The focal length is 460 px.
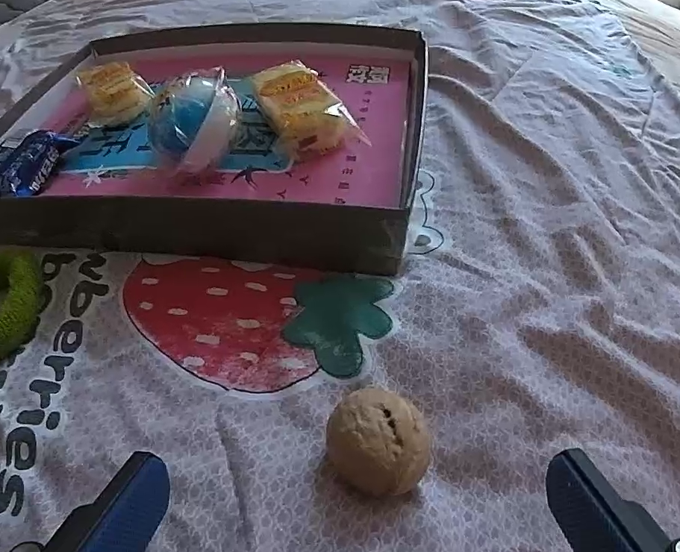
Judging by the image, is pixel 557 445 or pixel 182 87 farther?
pixel 182 87

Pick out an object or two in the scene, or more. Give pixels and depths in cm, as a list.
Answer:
- walnut (378,452): 12.1 cm

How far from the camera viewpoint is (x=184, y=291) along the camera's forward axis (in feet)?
0.620

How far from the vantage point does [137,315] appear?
181mm

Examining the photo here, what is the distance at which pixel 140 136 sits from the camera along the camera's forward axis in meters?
0.272

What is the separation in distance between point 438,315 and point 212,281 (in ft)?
0.313

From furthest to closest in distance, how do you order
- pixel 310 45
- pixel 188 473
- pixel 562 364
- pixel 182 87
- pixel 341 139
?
pixel 310 45 → pixel 341 139 → pixel 182 87 → pixel 562 364 → pixel 188 473

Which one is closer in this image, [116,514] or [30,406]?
[116,514]

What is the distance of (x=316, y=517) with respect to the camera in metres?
0.120

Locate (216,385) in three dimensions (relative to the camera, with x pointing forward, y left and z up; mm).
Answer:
(156, 44, -38)

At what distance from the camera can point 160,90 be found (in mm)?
215

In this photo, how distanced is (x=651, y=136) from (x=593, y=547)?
335 mm

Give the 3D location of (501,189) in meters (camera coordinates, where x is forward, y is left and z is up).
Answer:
(0.232, -0.086, 0.048)

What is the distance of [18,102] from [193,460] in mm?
322

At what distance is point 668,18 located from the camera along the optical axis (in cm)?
75.8

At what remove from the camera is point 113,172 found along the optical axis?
0.247 meters

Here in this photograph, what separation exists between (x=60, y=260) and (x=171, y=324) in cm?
8.8

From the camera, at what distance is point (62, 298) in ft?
0.625
